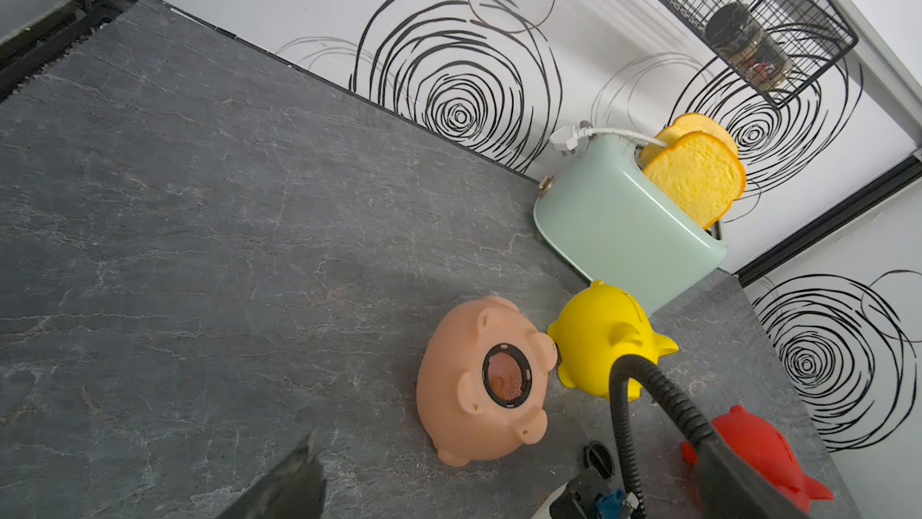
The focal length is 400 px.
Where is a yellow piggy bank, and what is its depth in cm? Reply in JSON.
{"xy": [606, 342], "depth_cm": 40.6}
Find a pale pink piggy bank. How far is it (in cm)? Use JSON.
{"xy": [470, 384], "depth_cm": 27.8}
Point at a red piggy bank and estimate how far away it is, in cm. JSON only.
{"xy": [759, 447], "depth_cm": 42.9}
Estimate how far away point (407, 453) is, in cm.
32.3
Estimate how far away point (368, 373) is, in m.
0.343
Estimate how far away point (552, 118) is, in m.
0.658
